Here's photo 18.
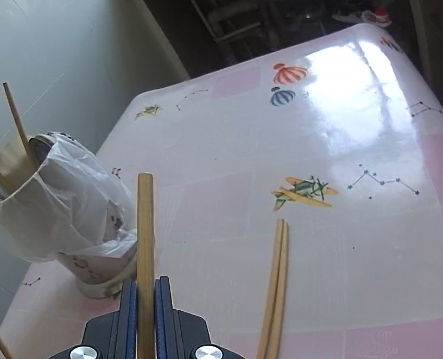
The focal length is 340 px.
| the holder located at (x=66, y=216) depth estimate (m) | 0.274 |
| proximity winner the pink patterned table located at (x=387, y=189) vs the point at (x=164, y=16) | pink patterned table located at (x=387, y=189) |
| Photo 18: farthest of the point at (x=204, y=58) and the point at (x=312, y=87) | point at (x=204, y=58) |
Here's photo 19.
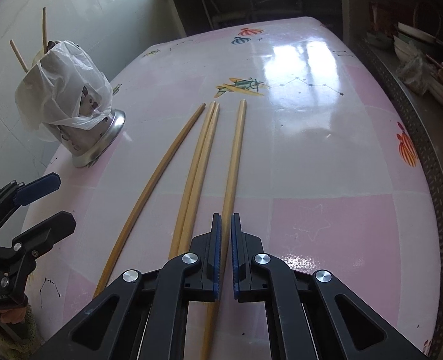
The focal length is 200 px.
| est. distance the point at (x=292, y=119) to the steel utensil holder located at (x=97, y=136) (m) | 0.249 |
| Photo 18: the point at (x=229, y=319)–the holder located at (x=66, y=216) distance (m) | 0.172 |
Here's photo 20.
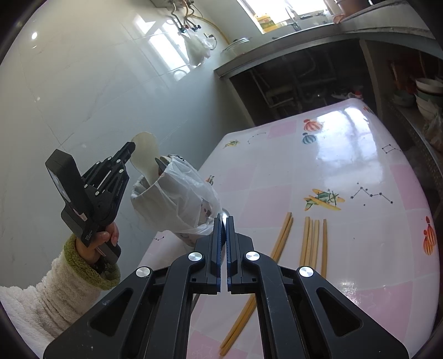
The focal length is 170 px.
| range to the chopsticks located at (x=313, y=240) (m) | 0.209 |
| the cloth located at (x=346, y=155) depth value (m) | 0.280 |
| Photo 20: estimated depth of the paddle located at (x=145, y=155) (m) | 0.273 |
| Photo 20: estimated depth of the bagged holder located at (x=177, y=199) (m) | 0.240 |
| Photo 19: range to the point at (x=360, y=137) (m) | 0.136 |
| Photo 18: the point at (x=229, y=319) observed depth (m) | 0.273 |
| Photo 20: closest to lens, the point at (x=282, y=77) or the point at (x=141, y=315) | point at (x=141, y=315) |
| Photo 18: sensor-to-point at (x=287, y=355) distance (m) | 0.229 |
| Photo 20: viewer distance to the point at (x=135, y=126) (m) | 0.635 |
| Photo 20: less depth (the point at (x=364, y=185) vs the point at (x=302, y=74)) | point at (x=364, y=185) |
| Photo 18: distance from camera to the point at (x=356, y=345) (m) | 0.212 |
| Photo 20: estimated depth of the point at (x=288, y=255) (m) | 0.215 |
